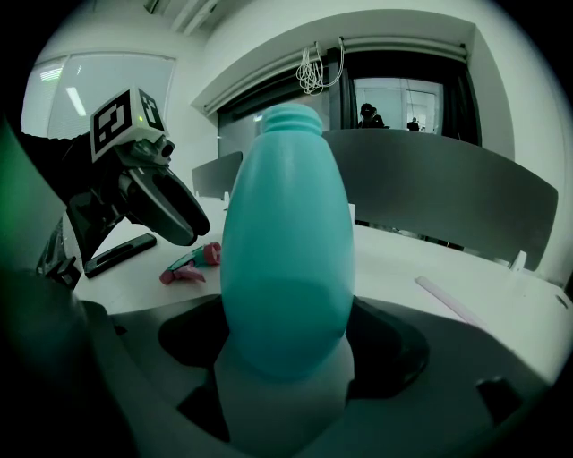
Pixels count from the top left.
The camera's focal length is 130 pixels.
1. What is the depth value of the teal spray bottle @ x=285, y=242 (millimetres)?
51 mm
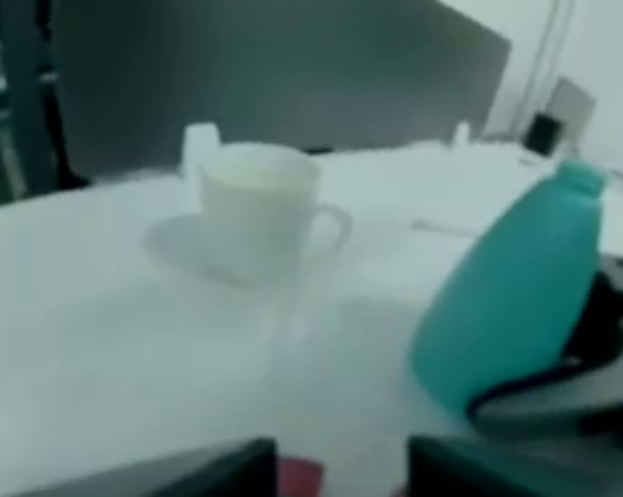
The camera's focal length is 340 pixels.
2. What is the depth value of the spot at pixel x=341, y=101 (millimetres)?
446 mm
